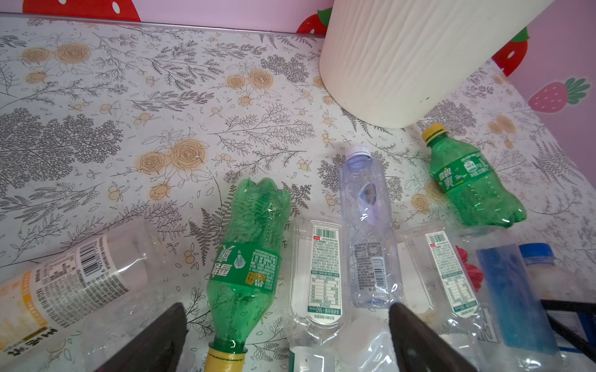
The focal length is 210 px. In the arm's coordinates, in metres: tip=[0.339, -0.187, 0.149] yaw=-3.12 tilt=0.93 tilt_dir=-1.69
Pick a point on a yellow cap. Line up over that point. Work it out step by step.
Yellow cap: at (435, 129)
Spot straight below the gripper: (266, 311)
Gap right in the picture ≈ 0.251 m
Gap up in the picture ≈ 0.231 m
Picture right, in the arm's axes = (cos(yaw), sin(yaw)) = (cos(-3.12), sin(-3.12)) = (-1.000, -0.022)
Picture up, in the arm's axes = (-sin(yaw), cos(yaw)) = (0.022, -1.000)
Move = gap right * picture right + gap up * picture up = 0.251 * (-1.000, -0.022) + 0.231 * (0.022, -1.000) = (-0.246, -0.237) m
New position = tip + move = (0.339, -0.187) + (-0.246, -0.237) = (0.093, -0.424) m
Length of the move = sqrt((-0.246)^2 + (-0.237)^2) = 0.342 m
Lined up before the move (within 0.02 m)? 0.342 >= 0.02, so no
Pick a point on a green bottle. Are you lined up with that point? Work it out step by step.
Green bottle: at (243, 281)
Spot straight below the gripper: (266, 311)
Gap right in the picture ≈ -0.022 m
Gap up in the picture ≈ 0.020 m
Picture right, in the arm's axes = (cos(yaw), sin(yaw)) = (cos(-3.12), sin(-3.12)) = (-1.000, -0.022)
Picture up, in the arm's axes = (-sin(yaw), cos(yaw)) = (0.022, -1.000)
Move = gap right * picture right + gap up * picture up = -0.022 * (-1.000, -0.022) + 0.020 * (0.022, -1.000) = (0.022, -0.020) m
New position = tip + move = (0.339, -0.187) + (0.022, -0.020) = (0.361, -0.207) m
Length of the move = sqrt(0.022^2 + (-0.020)^2) = 0.030 m
Lined up (within 0.02 m)? 0.030 >= 0.02, so no
